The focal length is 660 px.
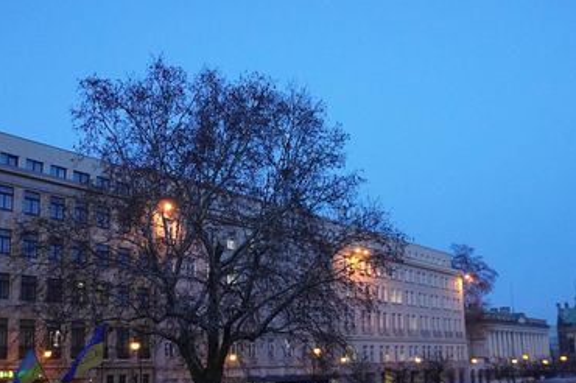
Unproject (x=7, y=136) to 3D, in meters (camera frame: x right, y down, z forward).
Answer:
(-22.51, -4.37, 53.21)

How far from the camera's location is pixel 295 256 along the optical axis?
32.0m

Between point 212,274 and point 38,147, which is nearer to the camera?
point 212,274

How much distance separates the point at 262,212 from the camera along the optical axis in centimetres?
3112

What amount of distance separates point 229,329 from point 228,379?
1368 inches

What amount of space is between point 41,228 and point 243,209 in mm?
9966

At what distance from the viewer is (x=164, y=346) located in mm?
58649

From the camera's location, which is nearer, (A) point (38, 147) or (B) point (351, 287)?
(B) point (351, 287)

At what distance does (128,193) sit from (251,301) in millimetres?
7595

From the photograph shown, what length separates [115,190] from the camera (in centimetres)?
3117

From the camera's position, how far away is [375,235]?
3120 cm

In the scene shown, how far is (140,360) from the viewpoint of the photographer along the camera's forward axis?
54.1 m

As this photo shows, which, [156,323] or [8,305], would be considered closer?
[156,323]

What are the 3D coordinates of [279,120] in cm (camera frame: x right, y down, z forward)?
(-41, -333, 3162)

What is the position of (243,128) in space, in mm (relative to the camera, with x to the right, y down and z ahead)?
(-2074, -2913, 31056)

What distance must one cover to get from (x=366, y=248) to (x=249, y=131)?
27.1ft

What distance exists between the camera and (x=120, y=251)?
31.5m

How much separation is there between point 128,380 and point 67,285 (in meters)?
28.3

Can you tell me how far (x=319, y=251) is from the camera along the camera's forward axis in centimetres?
3015

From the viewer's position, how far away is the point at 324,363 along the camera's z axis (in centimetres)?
3057

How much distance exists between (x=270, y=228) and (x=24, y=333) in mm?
27702
